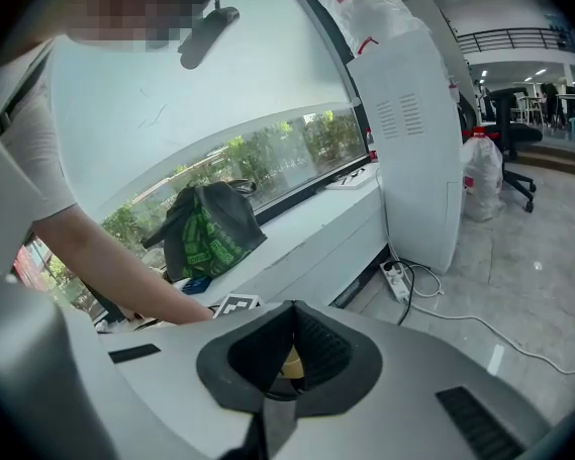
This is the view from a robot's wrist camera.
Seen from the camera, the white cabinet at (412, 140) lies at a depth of 13.9 in.
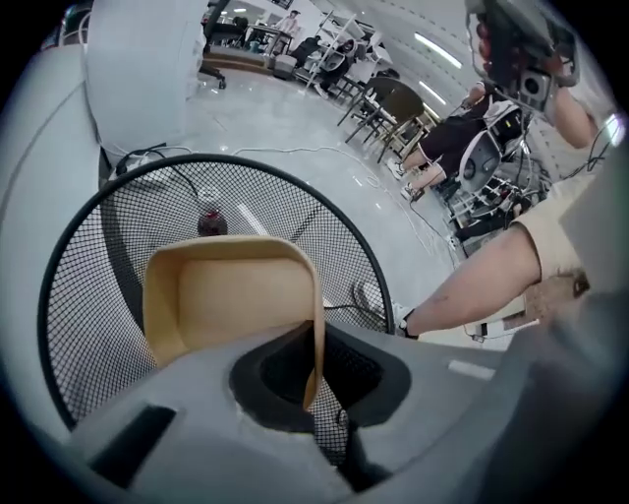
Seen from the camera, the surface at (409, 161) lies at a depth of 53.6 in.
